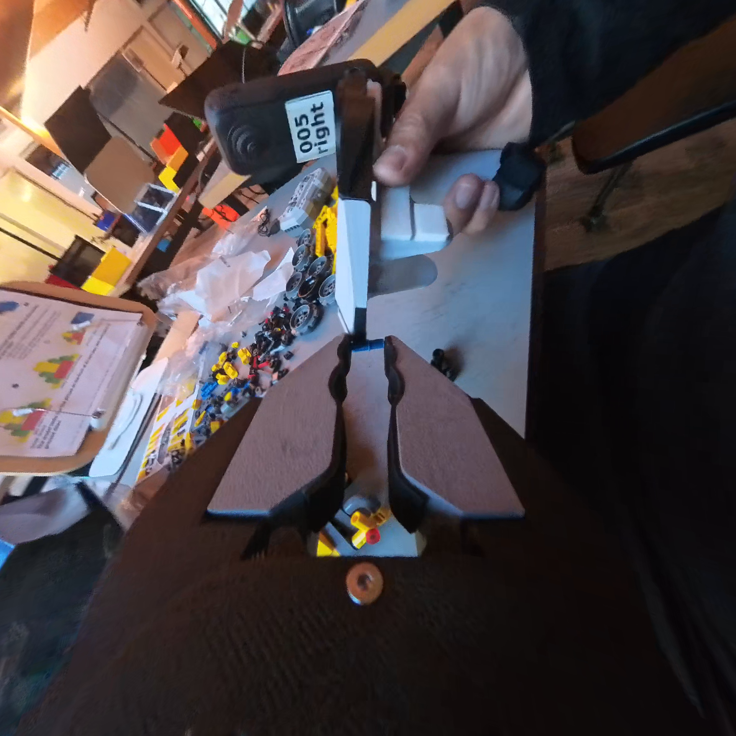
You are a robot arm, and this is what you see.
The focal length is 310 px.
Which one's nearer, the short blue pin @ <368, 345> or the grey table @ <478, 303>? short blue pin
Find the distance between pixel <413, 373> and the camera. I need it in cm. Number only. 10.5
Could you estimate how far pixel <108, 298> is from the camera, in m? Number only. 0.583
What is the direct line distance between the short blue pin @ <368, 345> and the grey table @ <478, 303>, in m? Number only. 0.105
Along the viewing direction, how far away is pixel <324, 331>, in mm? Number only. 317
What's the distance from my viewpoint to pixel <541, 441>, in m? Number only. 0.201
